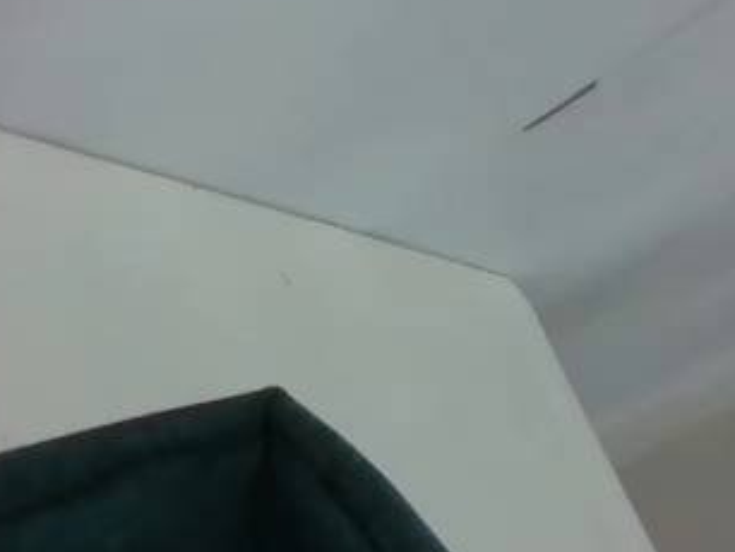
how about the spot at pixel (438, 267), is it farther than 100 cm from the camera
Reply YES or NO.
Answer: NO.
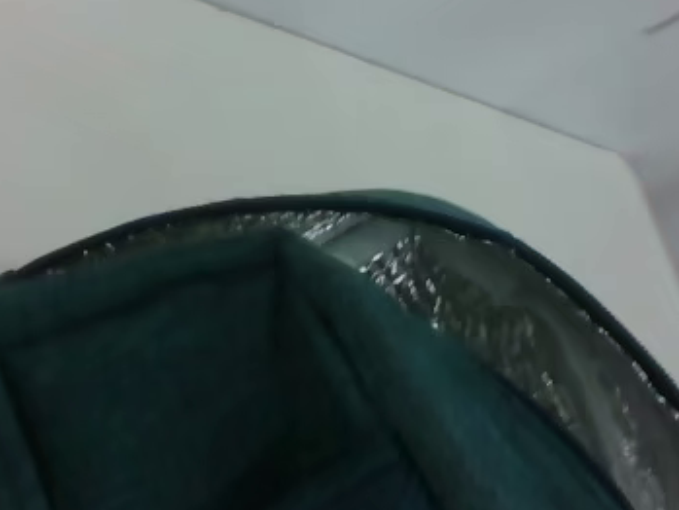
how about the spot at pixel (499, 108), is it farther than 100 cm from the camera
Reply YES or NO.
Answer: NO.
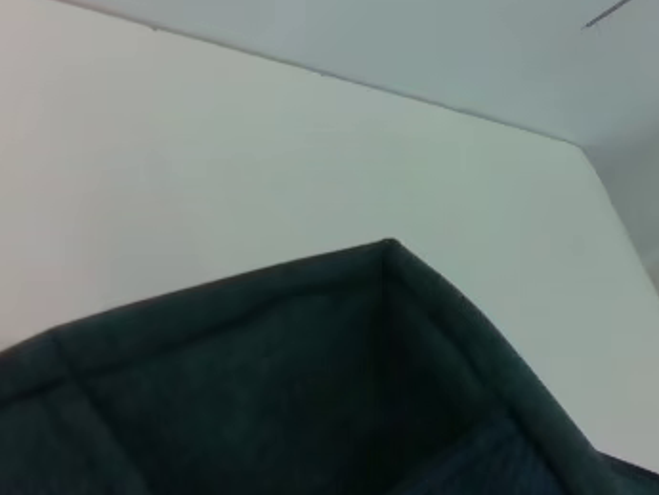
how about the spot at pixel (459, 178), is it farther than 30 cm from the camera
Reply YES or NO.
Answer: YES.
